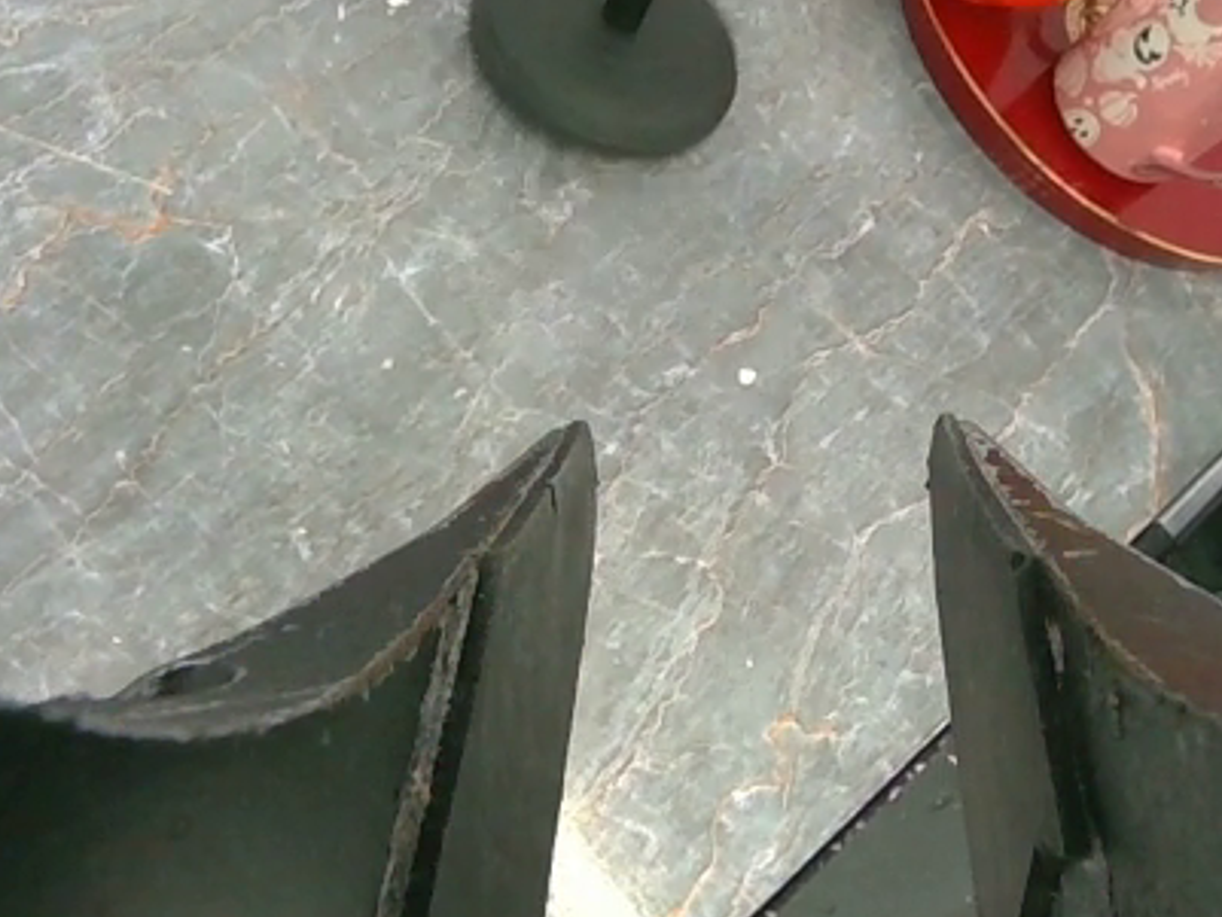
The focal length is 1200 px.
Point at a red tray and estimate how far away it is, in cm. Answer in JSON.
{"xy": [985, 68], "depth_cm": 60.5}
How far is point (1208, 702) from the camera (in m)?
0.065
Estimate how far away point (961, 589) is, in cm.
12.3
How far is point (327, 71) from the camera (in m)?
0.445
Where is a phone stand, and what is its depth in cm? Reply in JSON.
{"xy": [592, 38], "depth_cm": 47.5}
